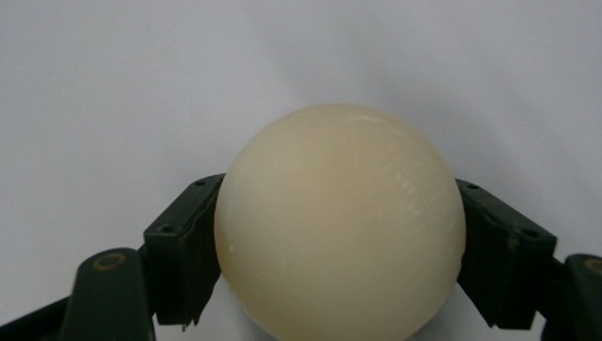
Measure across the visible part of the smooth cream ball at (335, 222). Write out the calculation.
Actual size: about 6.1 cm
Endpoints: (215, 222), (463, 222)
Size in the image = 463 - 215 = 248 px
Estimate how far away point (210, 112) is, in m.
0.12
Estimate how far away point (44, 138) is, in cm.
11.8
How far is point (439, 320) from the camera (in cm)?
10.1
